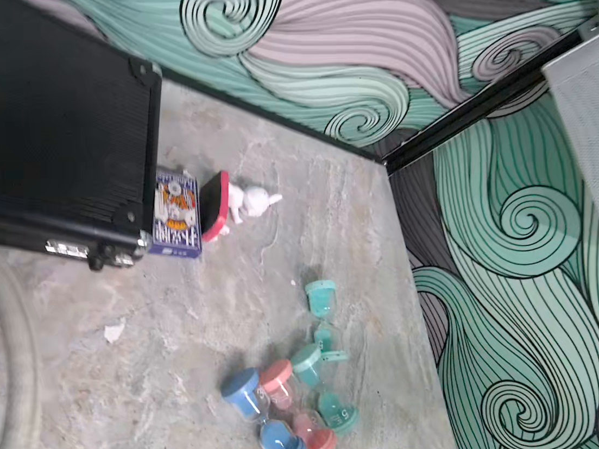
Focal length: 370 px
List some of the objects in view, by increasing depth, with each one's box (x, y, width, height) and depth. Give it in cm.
1. red and black object: [199, 171, 30, 72], 42.7 cm
2. white animal figurine: [228, 184, 54, 40], 46.0 cm

